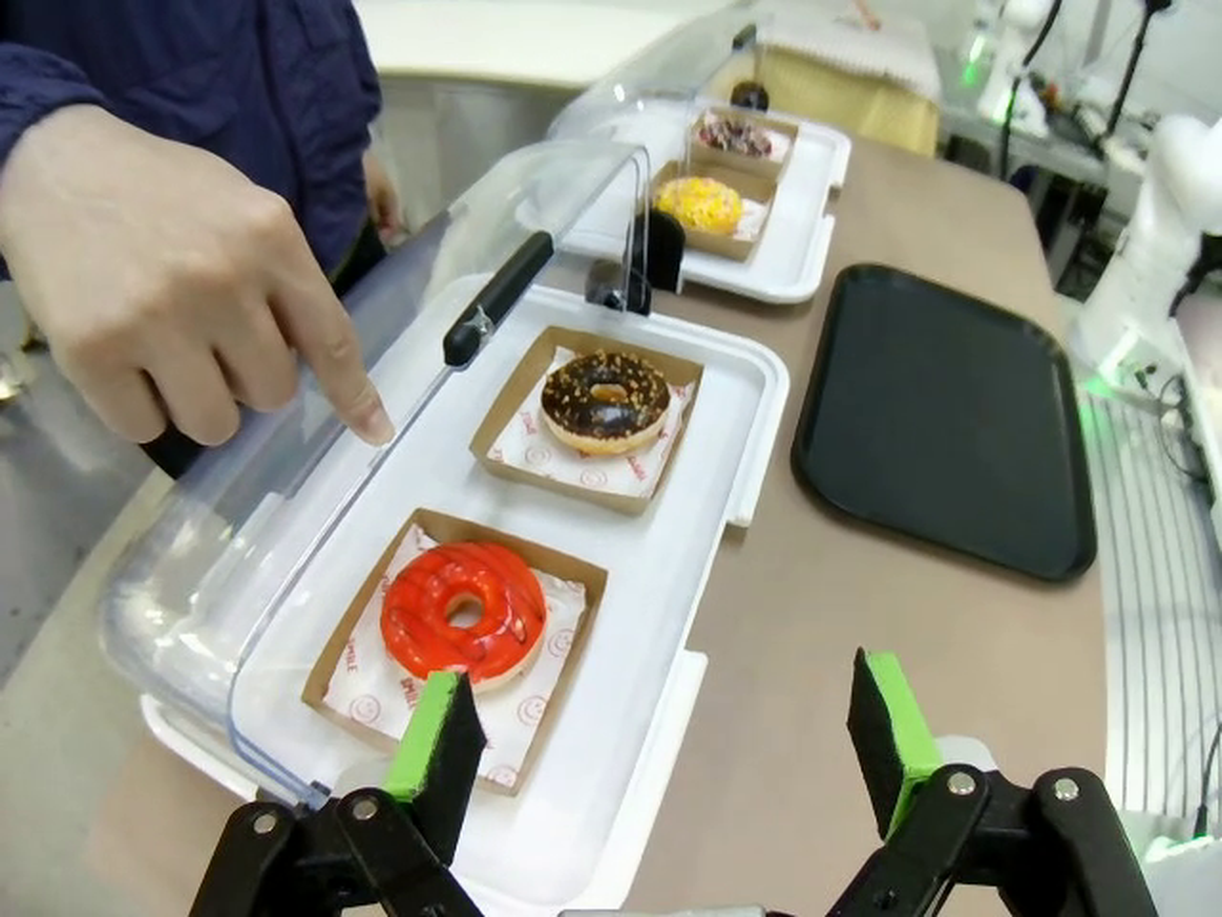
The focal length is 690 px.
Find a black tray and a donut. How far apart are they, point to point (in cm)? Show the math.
Black tray: pixel (940, 434), depth ≈ 53.7 cm
Donut: pixel (604, 400), depth ≈ 50.3 cm
Offset in the image plane ≈ 28.2 cm
Depth offset = 53.7 − 50.3 = 3.4 cm
Straight-line distance = √(offset in the image plane² + depth offset²) = √(28.2² + 3.4²) = 28.4 cm
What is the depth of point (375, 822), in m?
0.089
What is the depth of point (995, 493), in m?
0.499
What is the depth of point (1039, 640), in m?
0.415
